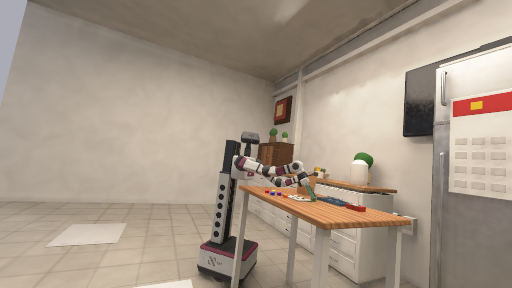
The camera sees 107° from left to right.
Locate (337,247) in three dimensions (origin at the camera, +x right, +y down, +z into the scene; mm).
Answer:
(821, 1043, 1938)

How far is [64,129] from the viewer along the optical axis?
123.35 inches

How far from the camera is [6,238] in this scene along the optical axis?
1.82m

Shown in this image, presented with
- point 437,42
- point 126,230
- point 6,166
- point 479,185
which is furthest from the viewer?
point 6,166

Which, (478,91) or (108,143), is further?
(108,143)

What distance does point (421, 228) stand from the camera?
1886 millimetres

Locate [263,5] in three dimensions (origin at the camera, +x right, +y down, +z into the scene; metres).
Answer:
(0.099, -1.834, 2.547)

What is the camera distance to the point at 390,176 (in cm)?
220.9

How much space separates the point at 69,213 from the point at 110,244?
1.29 metres

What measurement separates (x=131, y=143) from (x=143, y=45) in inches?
74.07

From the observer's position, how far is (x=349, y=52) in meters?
3.01

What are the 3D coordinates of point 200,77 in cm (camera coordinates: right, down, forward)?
(-118.9, -142.5, 412.1)

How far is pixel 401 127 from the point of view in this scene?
218.3 centimetres

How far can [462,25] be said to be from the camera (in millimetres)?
1840

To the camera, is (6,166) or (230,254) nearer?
(230,254)

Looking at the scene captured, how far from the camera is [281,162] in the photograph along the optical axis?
3333 mm

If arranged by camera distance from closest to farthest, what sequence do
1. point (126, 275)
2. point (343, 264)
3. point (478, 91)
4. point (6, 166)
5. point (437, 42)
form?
point (478, 91) → point (126, 275) → point (343, 264) → point (437, 42) → point (6, 166)

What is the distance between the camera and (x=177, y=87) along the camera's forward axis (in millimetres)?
3912

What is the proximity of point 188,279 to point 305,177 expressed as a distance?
127.8 cm

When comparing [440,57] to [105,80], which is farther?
[105,80]

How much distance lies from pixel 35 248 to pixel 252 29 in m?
3.59

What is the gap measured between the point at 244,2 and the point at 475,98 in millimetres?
2569

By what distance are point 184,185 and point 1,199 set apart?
2.51 metres
